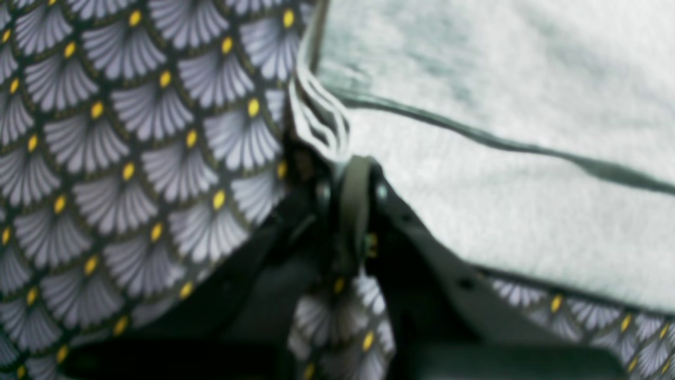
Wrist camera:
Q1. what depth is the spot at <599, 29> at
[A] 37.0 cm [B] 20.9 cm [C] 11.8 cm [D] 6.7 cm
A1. [C] 11.8 cm

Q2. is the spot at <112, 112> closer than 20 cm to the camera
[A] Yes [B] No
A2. [A] Yes

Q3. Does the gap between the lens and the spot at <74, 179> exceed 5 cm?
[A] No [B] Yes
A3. [B] Yes

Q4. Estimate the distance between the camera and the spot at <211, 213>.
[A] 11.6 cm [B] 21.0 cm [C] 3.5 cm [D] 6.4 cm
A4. [A] 11.6 cm

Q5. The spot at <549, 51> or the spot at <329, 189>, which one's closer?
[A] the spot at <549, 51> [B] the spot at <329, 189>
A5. [B] the spot at <329, 189>

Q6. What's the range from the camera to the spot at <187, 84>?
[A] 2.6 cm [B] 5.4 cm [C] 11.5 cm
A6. [C] 11.5 cm

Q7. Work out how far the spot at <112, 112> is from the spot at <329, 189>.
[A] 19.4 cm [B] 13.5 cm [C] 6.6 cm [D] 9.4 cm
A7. [D] 9.4 cm

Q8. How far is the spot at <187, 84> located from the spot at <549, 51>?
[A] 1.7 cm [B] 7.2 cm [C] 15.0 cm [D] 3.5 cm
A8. [C] 15.0 cm

